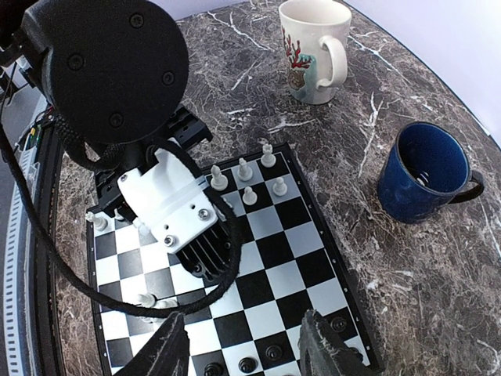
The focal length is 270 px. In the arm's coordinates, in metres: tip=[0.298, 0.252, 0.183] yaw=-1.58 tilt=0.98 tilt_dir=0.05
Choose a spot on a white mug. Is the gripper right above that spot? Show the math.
White mug: at (313, 51)
Where the gripper would land: (261, 328)
Offset right in the image ≈ 0.080 m
Offset up in the image ≈ 0.288 m
Image right, in the arm's axes = (cos(yaw), sin(yaw)) = (cos(-1.58), sin(-1.58)) = (-0.009, -1.000)
Image up, in the arm's axes = (-sin(yaw), cos(yaw)) = (1.000, -0.009)
Move = offset right · image right + offset up · image up = 0.080 · (-0.009, -1.000) + 0.288 · (1.000, -0.009) = (0.287, -0.083) m
New position = tip + move = (0.298, 0.252) + (0.287, -0.083) = (0.585, 0.169) m
Distance to move = √(0.287² + (-0.083)²) = 0.299 m
Lined up (within 0.02 m)? 0.299 ≥ 0.02, so no
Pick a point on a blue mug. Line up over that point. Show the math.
Blue mug: at (427, 173)
Where the gripper would land: (261, 328)
Offset right in the image ≈ 0.207 m
Offset up in the image ≈ 0.148 m
Image right, in the arm's axes = (cos(yaw), sin(yaw)) = (cos(-1.58), sin(-1.58)) = (-0.009, -1.000)
Image up, in the arm's axes = (-sin(yaw), cos(yaw)) = (1.000, -0.009)
Move = offset right · image right + offset up · image up = 0.207 · (-0.009, -1.000) + 0.148 · (1.000, -0.009) = (0.146, -0.208) m
New position = tip + move = (0.298, 0.252) + (0.146, -0.208) = (0.444, 0.044) m
Distance to move = √(0.146² + (-0.208)²) = 0.254 m
Lined up before moving (within 0.02 m)? 0.254 ≥ 0.02, so no
